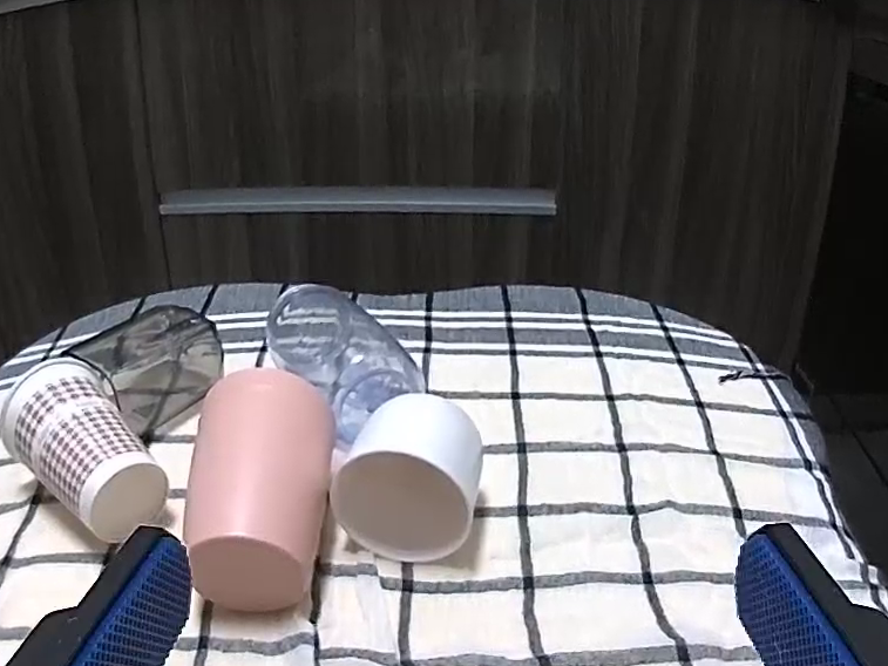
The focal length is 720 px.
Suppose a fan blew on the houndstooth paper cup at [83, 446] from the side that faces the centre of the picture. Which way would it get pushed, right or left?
left
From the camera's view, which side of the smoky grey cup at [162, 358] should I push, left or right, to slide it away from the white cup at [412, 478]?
right
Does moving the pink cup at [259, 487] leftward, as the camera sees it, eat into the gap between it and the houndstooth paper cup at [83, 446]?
yes
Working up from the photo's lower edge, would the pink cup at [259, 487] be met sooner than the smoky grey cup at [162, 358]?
yes
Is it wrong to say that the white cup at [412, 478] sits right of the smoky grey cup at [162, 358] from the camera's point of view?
no
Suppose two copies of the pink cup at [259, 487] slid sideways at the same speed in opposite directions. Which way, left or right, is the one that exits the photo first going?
left
